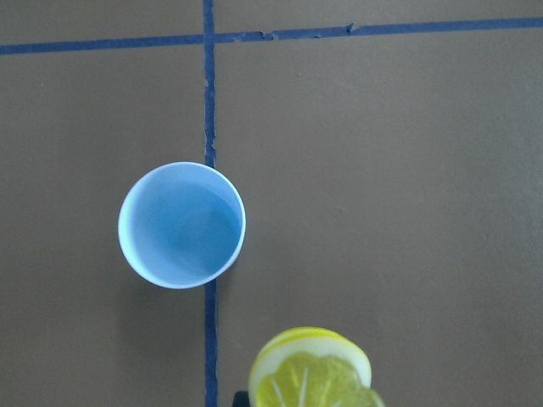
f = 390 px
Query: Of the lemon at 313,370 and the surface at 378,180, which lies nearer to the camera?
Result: the lemon at 313,370
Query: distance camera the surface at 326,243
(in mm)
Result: 316 mm
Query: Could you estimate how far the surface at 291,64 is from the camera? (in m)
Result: 0.351 m
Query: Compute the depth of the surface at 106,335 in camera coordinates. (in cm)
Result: 30.4 cm
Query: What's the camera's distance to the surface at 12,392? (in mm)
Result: 296 mm
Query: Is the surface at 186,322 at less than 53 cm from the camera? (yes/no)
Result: yes
